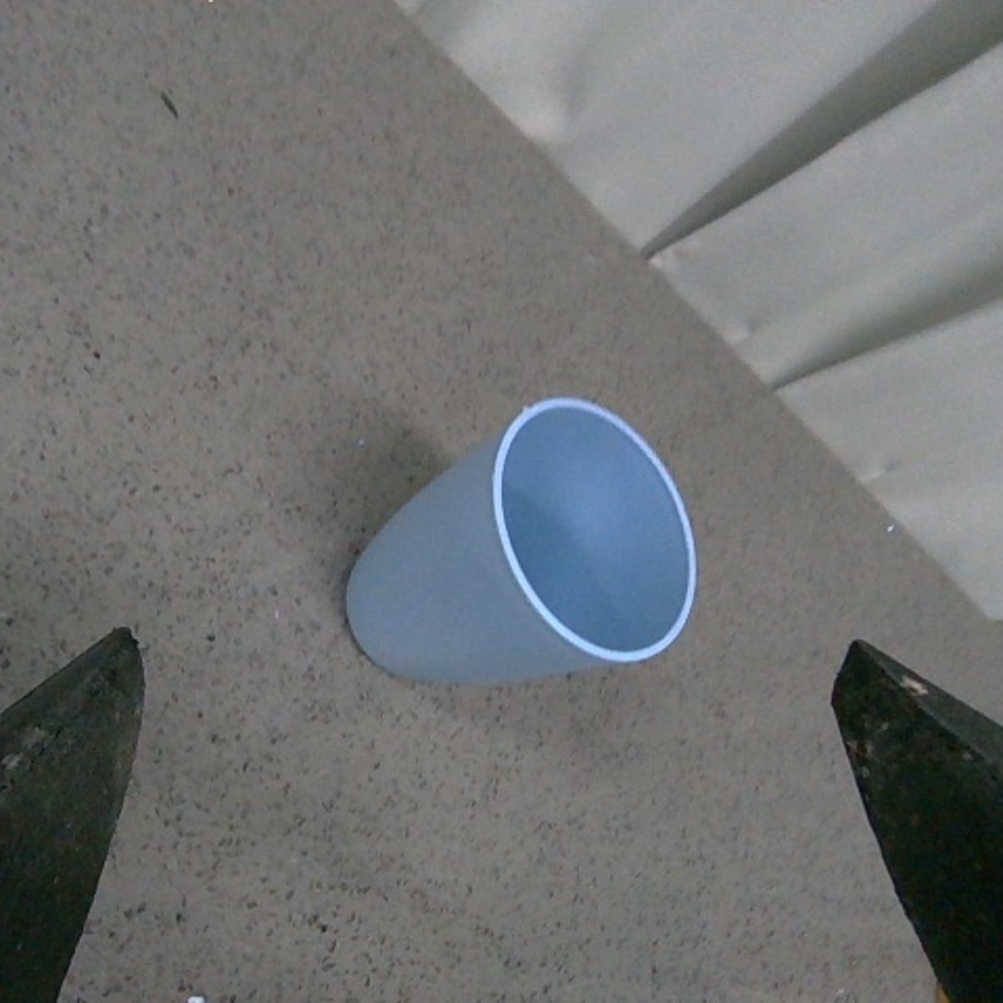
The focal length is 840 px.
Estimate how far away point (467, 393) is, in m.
0.382
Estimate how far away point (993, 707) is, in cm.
57.6
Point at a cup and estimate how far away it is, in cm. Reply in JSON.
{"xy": [546, 558], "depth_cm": 30.1}
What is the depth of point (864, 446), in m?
0.549
